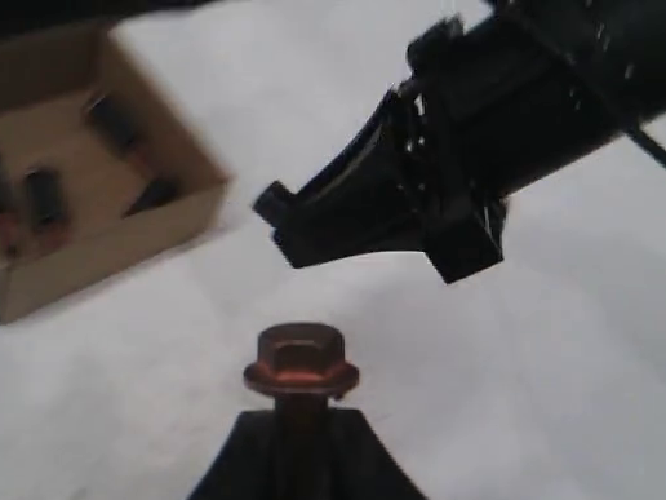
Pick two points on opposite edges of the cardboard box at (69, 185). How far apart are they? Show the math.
Physical size: about 16.7 cm
Edges: (2, 41), (110, 274)
Size in pixels = sqrt((110 - 2)^2 + (274 - 41)^2) = 257 px
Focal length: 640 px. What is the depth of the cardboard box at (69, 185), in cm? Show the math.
Distance = focal length * physical size / size in pixels = 640 * 16.7 / 257 = 41.6 cm
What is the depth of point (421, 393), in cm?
42.9
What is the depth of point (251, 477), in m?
0.091
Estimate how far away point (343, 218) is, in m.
0.261
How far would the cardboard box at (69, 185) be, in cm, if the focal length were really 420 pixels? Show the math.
Distance = focal length * physical size / size in pixels = 420 * 16.7 / 257 = 27.3 cm
